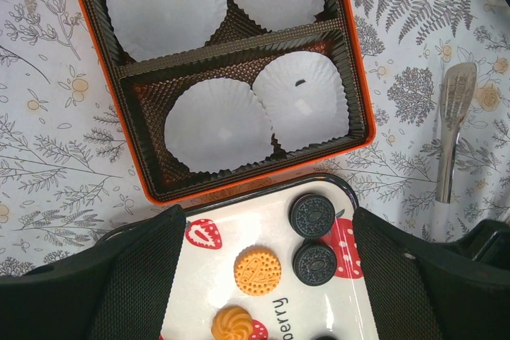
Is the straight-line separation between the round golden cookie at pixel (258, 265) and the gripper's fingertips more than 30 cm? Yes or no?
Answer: no
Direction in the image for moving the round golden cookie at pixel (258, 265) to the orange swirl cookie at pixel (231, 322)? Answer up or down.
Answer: down
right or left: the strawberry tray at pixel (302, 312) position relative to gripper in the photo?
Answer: right
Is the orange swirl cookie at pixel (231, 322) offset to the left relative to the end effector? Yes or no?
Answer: yes
